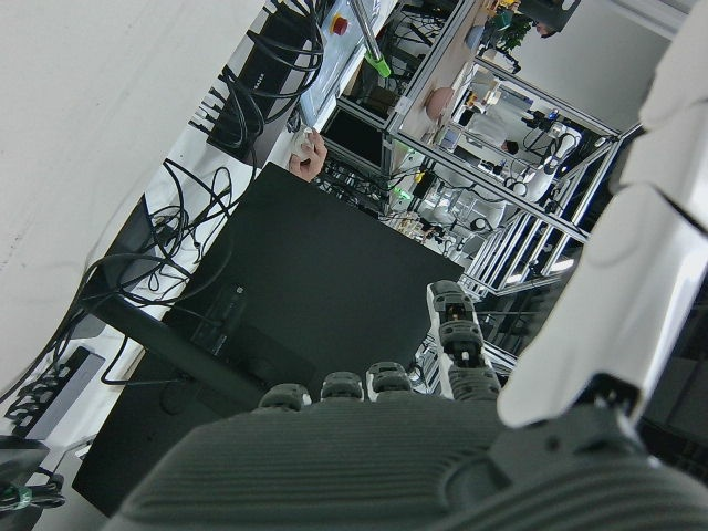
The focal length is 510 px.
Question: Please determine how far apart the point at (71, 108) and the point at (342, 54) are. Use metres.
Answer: about 0.706 metres

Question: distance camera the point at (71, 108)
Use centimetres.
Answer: about 37.9 centimetres

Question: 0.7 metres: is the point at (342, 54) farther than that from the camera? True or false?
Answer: true

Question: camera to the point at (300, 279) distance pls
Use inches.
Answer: about 26.9 inches

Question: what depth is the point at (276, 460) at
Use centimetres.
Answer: about 8.4 centimetres

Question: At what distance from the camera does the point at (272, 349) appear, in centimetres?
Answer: about 67.3 centimetres

